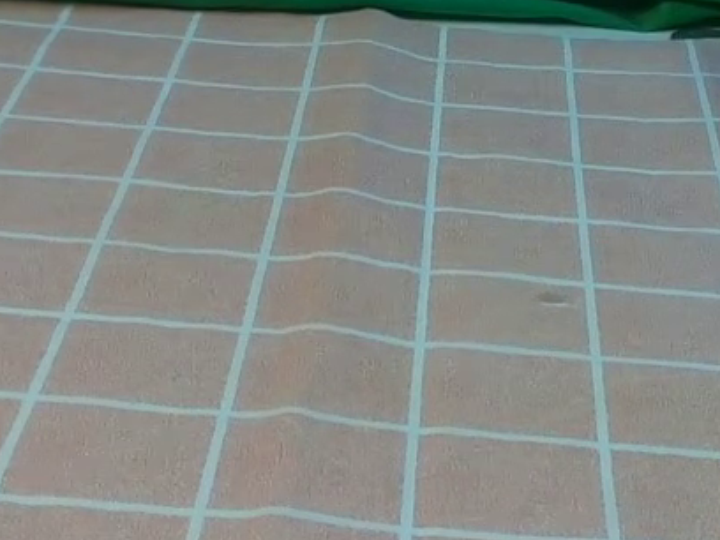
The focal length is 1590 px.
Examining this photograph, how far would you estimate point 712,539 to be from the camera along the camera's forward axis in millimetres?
358

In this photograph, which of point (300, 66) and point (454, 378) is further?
point (300, 66)

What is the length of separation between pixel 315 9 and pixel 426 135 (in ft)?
0.357

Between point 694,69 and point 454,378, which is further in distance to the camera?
point 694,69

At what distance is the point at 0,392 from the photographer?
39.9cm

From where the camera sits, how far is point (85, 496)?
1.195ft

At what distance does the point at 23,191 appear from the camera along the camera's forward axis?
490 millimetres

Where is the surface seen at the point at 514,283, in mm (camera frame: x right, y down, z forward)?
(44, 4, 453)

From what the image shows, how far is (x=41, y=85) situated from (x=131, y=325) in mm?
157

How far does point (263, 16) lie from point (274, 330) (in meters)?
0.222

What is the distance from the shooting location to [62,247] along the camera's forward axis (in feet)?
1.515

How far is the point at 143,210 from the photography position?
0.482 meters

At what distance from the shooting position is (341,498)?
367mm

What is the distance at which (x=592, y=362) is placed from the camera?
419 mm

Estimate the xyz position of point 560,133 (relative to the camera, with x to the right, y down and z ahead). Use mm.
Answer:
(68, -46, 540)

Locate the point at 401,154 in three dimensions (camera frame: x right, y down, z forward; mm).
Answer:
(14, -38, 522)

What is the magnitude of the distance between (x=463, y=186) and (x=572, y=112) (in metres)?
0.071

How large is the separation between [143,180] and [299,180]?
4.8 cm

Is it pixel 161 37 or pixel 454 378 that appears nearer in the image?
pixel 454 378

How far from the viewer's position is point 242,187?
1.634ft

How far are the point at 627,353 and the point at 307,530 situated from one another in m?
0.114
